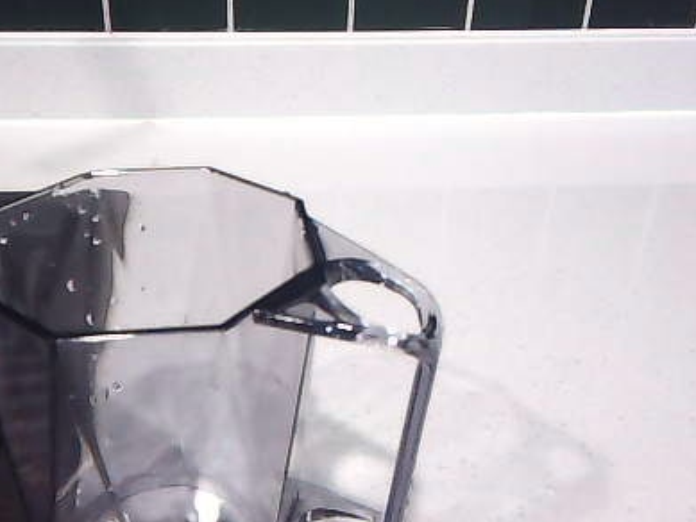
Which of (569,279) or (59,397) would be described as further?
(569,279)

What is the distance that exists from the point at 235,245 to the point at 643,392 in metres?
0.175

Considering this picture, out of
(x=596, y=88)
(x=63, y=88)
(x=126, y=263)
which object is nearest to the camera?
(x=126, y=263)

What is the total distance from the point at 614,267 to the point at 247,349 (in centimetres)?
26.8

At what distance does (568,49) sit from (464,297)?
255 millimetres

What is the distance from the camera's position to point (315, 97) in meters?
0.528

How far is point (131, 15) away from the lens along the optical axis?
1.624ft

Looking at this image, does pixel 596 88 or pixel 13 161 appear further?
pixel 596 88

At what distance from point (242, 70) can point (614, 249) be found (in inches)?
9.85

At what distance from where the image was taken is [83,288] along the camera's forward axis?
0.216m

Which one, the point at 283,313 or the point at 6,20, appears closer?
the point at 283,313

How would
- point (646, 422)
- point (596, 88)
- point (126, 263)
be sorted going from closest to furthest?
point (126, 263)
point (646, 422)
point (596, 88)

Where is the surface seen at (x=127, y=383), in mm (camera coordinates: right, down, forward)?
(-43, 24, 157)

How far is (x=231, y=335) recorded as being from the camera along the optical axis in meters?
0.158

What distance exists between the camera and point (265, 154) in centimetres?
48.8

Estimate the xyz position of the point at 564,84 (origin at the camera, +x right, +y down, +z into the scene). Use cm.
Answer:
(14.3, -11.7, 55.1)

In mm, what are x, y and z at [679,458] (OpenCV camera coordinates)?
(107, 64, 280)

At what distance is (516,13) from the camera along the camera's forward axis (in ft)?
1.757

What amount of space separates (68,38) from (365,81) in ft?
0.625

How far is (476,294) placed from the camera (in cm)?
36.2

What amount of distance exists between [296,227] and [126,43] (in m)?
0.347

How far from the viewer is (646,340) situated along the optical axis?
33.9cm

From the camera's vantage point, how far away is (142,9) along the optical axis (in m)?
0.495
